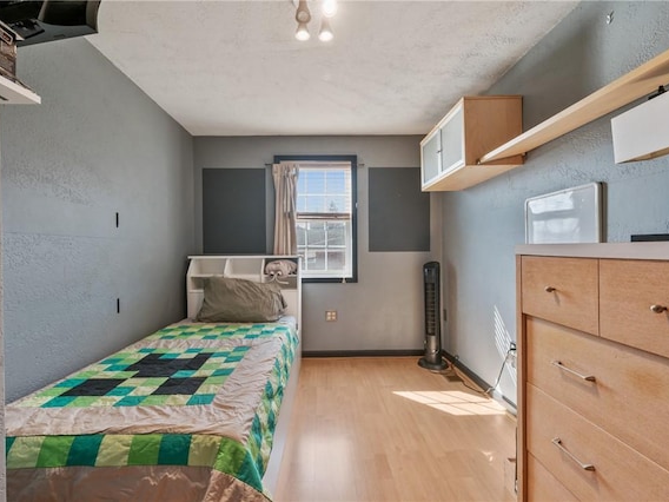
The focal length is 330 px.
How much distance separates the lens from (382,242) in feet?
12.2

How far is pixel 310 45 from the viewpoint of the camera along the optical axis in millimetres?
2028

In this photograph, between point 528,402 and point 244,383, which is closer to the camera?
point 528,402

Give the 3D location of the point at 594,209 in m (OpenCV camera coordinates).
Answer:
(1.26, -0.20, 1.61)

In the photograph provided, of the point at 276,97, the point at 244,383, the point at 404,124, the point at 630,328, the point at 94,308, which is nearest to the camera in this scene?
the point at 630,328

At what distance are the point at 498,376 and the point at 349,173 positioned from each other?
8.09ft

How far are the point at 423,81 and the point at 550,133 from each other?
44.8 inches

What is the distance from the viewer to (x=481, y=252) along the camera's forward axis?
9.40ft

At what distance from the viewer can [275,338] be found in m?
2.34

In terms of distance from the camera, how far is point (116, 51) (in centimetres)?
207

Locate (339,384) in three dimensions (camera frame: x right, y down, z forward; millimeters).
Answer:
(43, 1209, 2953)

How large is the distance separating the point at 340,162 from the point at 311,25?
1.85m

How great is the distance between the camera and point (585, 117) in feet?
5.02

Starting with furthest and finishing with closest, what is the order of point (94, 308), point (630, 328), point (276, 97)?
point (276, 97), point (94, 308), point (630, 328)

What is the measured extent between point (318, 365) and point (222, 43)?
2932 mm

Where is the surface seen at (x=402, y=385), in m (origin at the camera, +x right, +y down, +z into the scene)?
(0.60, 1.21, 2.93)

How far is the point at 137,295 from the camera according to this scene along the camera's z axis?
97.6 inches

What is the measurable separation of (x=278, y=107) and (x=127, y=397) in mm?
2488

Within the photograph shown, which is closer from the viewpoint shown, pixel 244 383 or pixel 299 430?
pixel 244 383

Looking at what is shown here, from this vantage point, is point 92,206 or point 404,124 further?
point 404,124

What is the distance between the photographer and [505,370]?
2478 mm

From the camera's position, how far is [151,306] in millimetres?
2686

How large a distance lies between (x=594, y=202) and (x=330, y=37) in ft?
5.03
